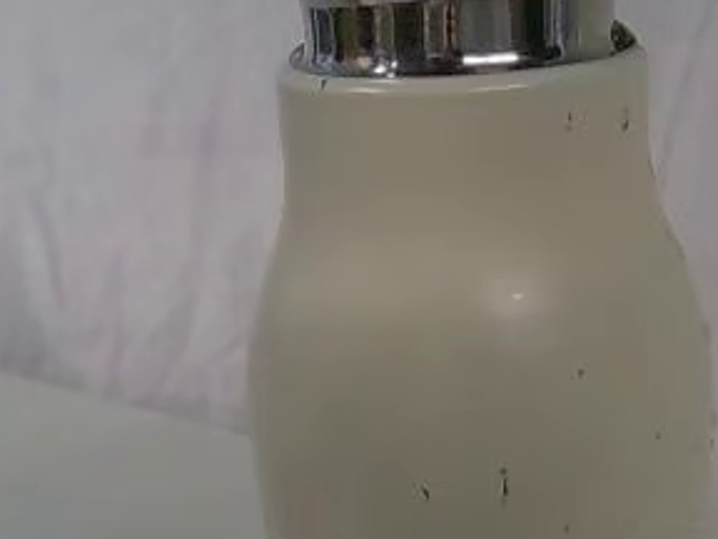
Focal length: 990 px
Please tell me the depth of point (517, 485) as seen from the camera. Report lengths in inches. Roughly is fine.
About 5 inches
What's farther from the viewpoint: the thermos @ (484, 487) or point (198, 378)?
Point (198, 378)
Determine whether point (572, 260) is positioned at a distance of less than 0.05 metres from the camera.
No
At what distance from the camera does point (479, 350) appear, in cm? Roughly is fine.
About 11 centimetres
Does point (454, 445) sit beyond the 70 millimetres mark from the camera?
Yes
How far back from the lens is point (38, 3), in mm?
About 635 millimetres
